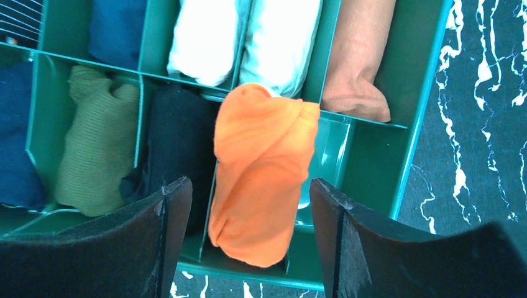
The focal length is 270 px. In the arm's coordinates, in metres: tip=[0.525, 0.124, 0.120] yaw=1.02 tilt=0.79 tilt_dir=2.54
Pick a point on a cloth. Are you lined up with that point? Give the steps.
Cloth: pixel (266, 124)
Spot straight below the gripper: (249, 179)
Offset right in the picture ≈ 0.010 m
Offset up in the picture ≈ 0.033 m
Picture right, in the arm's axes = (cos(yaw), sin(yaw)) = (cos(1.02), sin(1.02)) = (0.523, 0.852)
Picture up, in the arm's axes = (-sin(yaw), cos(yaw)) = (-0.852, 0.523)
Move = offset right × picture right + offset up × picture up = 0.010 × (0.523, 0.852) + 0.033 × (-0.852, 0.523) = (-0.023, 0.026) m
Goal = tip + move = (0.525, 0.124) + (-0.023, 0.026) = (0.502, 0.150) m
Length of the move = √((-0.023)² + 0.026²) = 0.035 m
Lined up (within 0.02 m)? 0.035 ≥ 0.02, so no
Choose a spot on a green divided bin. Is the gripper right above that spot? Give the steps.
Green divided bin: pixel (365, 148)
Spot straight below the gripper: (249, 179)
Offset right in the picture ≈ 0.097 m
Offset up in the picture ≈ 0.014 m
Picture right, in the arm's axes = (cos(yaw), sin(yaw)) = (cos(1.02), sin(1.02)) = (0.523, 0.852)
Picture up, in the arm's axes = (-sin(yaw), cos(yaw)) = (-0.852, 0.523)
Move = offset right × picture right + offset up × picture up = 0.097 × (0.523, 0.852) + 0.014 × (-0.852, 0.523) = (0.039, 0.090) m
Goal = tip + move = (0.525, 0.124) + (0.039, 0.090) = (0.564, 0.214) m
Length of the move = √(0.039² + 0.090²) = 0.098 m
Lined up (within 0.02 m)? 0.098 ≥ 0.02, so no
